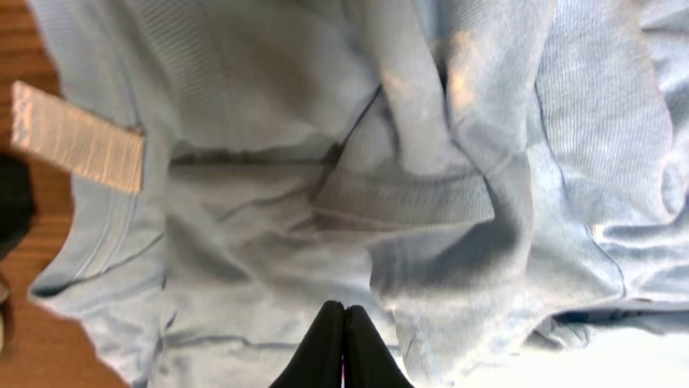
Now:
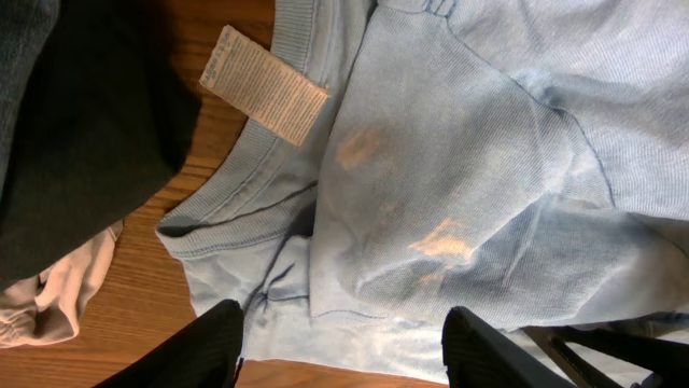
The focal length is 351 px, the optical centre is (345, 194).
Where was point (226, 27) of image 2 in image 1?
[18, 82]
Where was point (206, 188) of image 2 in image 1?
[69, 243]
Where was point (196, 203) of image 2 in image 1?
[65, 259]
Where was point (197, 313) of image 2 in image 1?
[110, 364]
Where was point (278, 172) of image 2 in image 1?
[129, 221]
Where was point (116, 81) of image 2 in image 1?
out of view
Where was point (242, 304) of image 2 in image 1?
[151, 351]
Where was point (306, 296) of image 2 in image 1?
[207, 338]
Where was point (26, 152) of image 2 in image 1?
out of view
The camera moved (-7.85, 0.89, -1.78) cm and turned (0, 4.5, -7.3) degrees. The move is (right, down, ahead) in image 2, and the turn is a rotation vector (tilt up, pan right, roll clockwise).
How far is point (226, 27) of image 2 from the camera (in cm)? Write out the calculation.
Match in image 1: (18, 82)
Lens distortion: small
Corrected for the turn = (18, 82) rotated by (0, -4.5, 7.3) degrees = (-19, 27)
Shift in x = -19 - 226 = -245 px
Pixels from centre = -19 - 345 = -364 px
Depth = (focal length * move right - pixels from centre * move ahead) / shift = (351 * (-7.85) - (-364) * (-1.78)) / (-245) = (-2755.35 - 647.92) / (-245) = -3403.27 / (-245) = 13.9 cm
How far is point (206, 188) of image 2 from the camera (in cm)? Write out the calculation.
Match in image 1: (69, 243)
Lens distortion: small
Corrected for the turn = (69, 243) rotated by (0, -4.5, 7.3) degrees = (17, 207)
Shift in x = 17 - 206 = -189 px
Pixels from centre = 17 - 345 = -328 px
Depth = (focal length * move right - pixels from centre * move ahead) / shift = (351 * (-7.85) - (-328) * (-1.78)) / (-189) = (-2755.35 - 583.84) / (-189) = -3339.19 / (-189) = 17.7 cm
